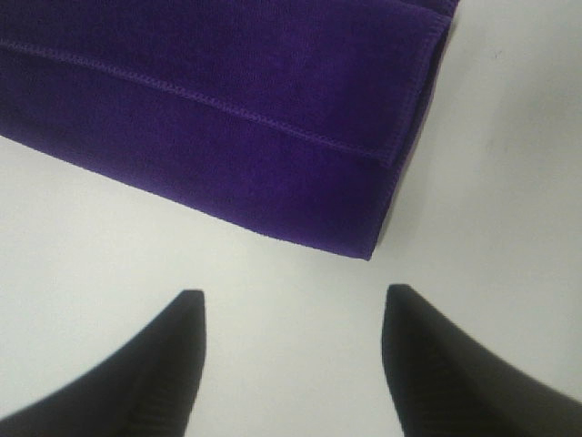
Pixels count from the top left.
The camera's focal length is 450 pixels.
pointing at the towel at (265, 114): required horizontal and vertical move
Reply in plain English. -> Centering the claw on the towel at (265, 114) means moving it 1.0 centimetres left and 3.5 centimetres up.
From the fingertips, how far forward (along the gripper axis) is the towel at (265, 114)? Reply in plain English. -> The approach-axis offset between the TCP and the towel at (265, 114) is 11.5 centimetres.
